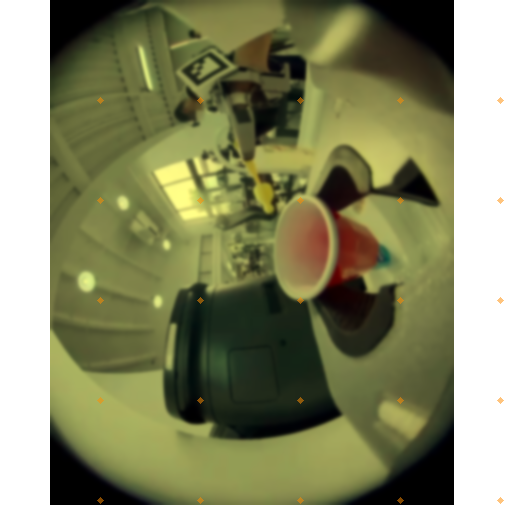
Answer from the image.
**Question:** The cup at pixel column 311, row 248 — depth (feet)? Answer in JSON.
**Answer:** {"answer_ft": 0.4}

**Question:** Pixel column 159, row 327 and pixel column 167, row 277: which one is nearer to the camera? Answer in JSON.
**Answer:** {"answer": "pixel column 159, row 327"}

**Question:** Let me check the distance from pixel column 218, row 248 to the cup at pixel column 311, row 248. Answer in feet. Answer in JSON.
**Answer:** {"answer_ft": 21.6}

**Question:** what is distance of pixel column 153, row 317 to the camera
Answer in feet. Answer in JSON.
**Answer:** {"answer_ft": 13.1}

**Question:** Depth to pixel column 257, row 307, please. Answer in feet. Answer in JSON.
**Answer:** {"answer_ft": 1.2}

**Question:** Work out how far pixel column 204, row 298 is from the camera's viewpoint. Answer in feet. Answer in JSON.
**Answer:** {"answer_ft": 1.3}

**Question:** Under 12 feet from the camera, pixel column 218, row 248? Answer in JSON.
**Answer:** {"answer": false}

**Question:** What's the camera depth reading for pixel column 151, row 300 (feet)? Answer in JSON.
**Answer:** {"answer_ft": 13.6}

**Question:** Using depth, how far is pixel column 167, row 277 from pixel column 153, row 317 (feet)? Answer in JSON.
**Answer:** {"answer_ft": 6.6}

